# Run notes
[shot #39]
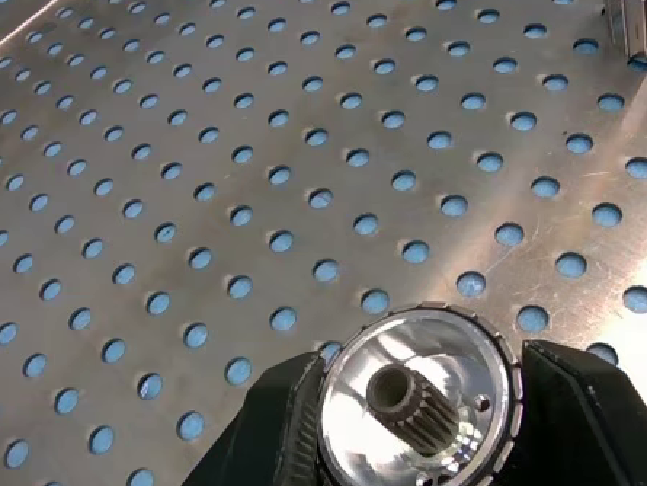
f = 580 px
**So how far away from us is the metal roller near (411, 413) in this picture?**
8.5 centimetres.

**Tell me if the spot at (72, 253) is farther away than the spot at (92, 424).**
Yep.

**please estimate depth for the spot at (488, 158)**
14.6 centimetres.

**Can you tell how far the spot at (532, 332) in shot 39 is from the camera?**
11.5 centimetres.

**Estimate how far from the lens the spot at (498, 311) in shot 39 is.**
12.1 centimetres.

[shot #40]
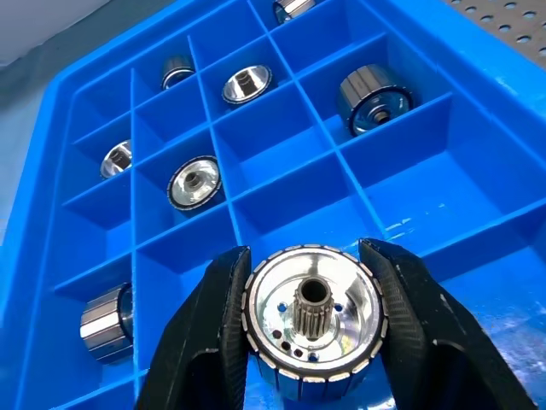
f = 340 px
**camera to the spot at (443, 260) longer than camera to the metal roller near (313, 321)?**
Yep.

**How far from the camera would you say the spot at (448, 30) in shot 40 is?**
13.2 centimetres.

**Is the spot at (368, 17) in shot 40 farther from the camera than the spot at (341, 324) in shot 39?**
Yep.

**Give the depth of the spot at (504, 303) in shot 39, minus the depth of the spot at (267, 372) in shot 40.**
3.6 centimetres.

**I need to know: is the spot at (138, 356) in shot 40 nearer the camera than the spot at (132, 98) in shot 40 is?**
Yep.

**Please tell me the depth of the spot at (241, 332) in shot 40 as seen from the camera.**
8.5 centimetres.

